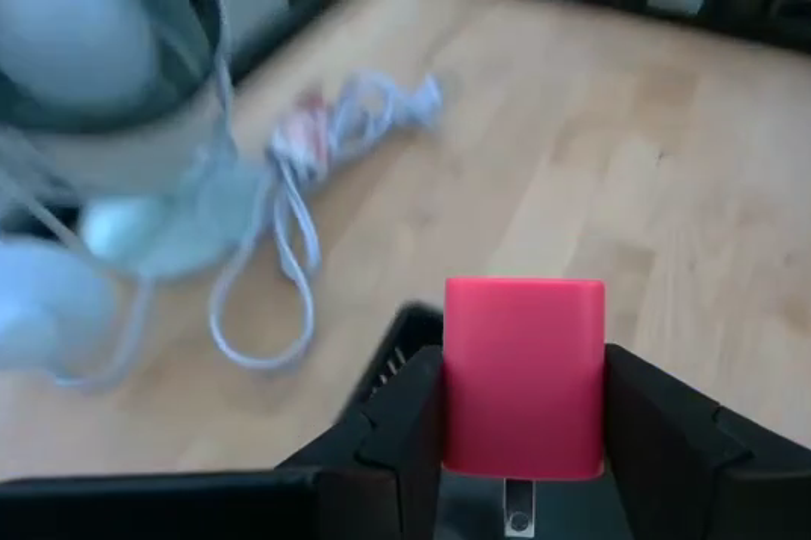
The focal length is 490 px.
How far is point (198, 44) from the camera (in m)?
0.21
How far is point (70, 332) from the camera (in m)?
0.23
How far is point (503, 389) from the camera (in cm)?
10.0
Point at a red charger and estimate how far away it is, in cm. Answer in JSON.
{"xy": [522, 324], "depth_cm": 10.2}
